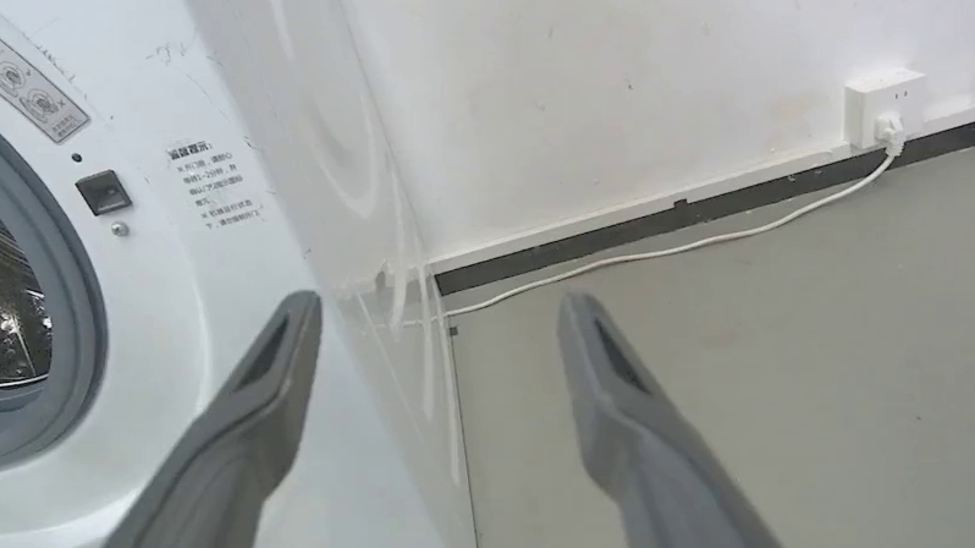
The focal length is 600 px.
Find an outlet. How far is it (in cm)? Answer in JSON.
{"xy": [885, 92], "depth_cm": 80.9}
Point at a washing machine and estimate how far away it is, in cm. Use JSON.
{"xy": [16, 147], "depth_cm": 31.3}
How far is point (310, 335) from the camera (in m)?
0.101
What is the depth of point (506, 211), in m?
0.921
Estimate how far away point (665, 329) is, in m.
0.783
